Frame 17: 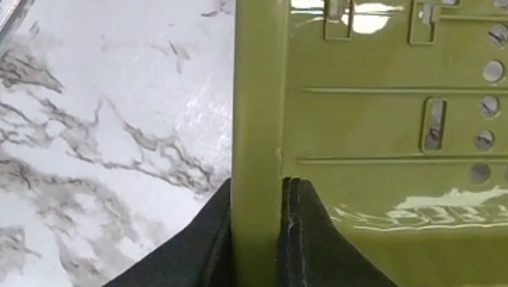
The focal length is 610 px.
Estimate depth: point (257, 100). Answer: About 0.110 m.
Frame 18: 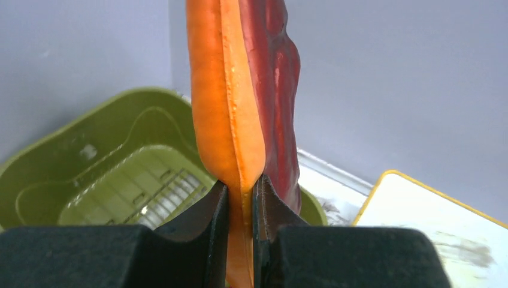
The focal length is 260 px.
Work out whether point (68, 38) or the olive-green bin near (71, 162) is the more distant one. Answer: The olive-green bin near (71, 162) is further.
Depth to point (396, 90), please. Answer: Close to 0.423 m.
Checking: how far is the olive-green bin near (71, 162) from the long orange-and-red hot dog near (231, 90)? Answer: I'd say 0.385 m.
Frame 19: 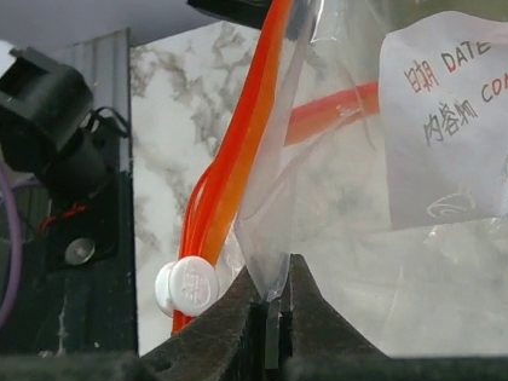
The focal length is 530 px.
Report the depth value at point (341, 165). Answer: It's about 0.164 m away.
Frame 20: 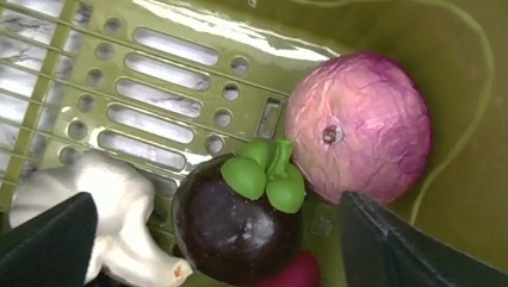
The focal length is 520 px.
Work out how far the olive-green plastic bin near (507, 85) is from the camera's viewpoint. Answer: That's 0.190 m.
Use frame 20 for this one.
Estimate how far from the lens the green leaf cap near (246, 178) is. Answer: 0.234 m, roughly.
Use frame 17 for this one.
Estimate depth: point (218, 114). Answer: 0.330 m from the camera.
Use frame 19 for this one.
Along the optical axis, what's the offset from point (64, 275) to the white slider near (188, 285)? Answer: Just about -0.365 m.
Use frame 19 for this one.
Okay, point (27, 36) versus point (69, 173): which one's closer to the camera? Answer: Point (69, 173), I think.
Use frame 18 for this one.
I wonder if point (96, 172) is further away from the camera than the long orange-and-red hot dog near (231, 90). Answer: Yes
